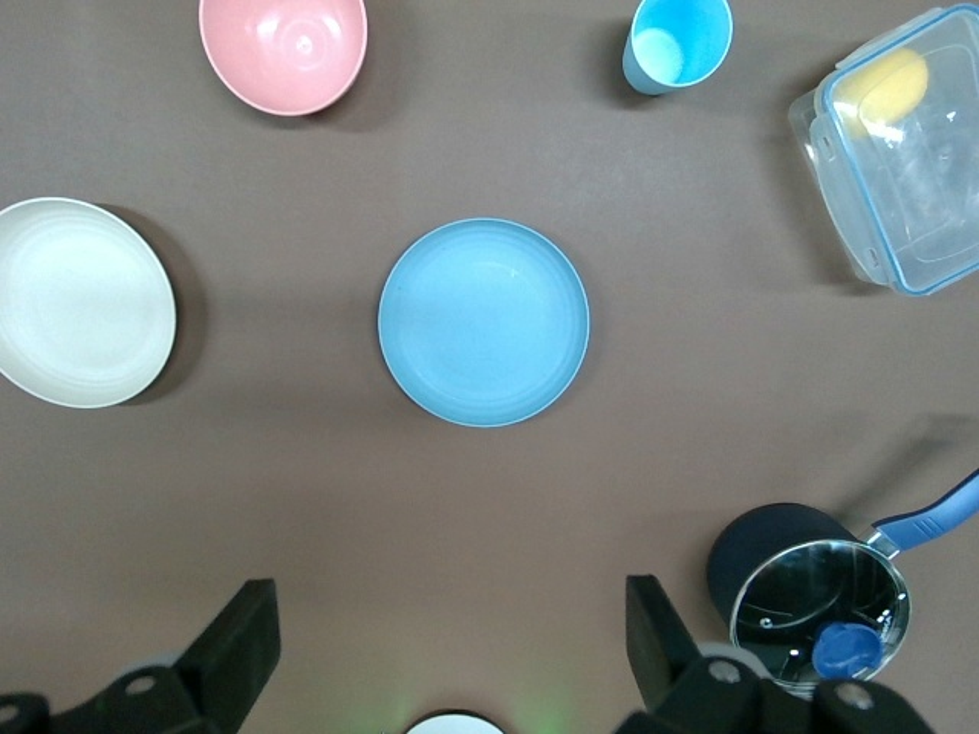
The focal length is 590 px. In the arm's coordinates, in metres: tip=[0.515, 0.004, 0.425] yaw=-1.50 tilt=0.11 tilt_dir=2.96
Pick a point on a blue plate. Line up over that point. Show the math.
Blue plate: at (484, 323)
Spot straight below the gripper: (489, 333)
Gap right in the picture ≈ -0.005 m
Gap up in the picture ≈ 0.010 m
Picture right, in the arm's axes = (cos(yaw), sin(yaw)) = (cos(-1.50), sin(-1.50)) = (0.071, -0.997)
Picture up, in the arm's axes = (-sin(yaw), cos(yaw)) = (0.997, 0.071)
Move = gap right × picture right + gap up × picture up = -0.005 × (0.071, -0.997) + 0.010 × (0.997, 0.071) = (0.010, 0.006) m
Goal = tip + move = (0.515, 0.004) + (0.010, 0.006) = (0.525, 0.010) m
Distance to move = √(0.010² + 0.006²) = 0.012 m
Lined up before moving (within 0.02 m)? 0.012 < 0.02, so yes
